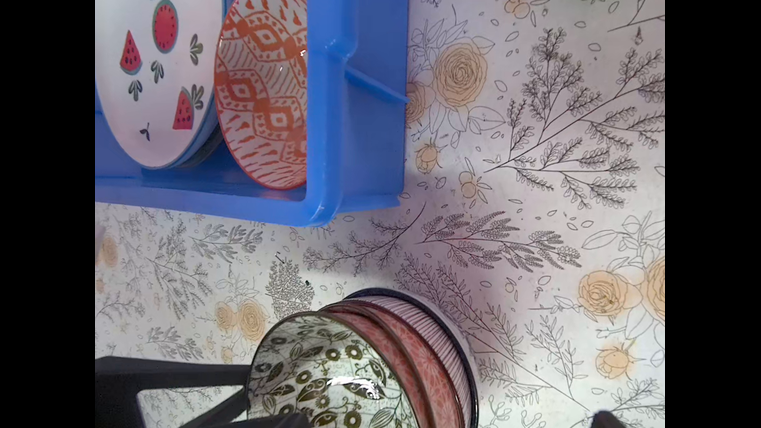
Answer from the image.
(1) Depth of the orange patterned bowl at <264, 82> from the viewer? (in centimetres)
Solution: 28.3
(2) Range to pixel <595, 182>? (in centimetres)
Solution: 18.7
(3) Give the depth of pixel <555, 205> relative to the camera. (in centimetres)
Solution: 20.1
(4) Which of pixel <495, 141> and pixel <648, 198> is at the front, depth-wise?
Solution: pixel <648, 198>
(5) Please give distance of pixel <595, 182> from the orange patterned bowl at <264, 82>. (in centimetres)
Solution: 23.9
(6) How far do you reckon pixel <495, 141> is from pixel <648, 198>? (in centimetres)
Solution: 9.7
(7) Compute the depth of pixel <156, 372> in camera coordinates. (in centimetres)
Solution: 19.4
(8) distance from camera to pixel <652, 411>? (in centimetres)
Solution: 17.1
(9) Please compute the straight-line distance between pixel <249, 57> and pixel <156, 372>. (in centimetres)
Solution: 19.3
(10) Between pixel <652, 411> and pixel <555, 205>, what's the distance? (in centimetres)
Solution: 12.7
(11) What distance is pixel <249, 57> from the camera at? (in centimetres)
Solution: 27.3
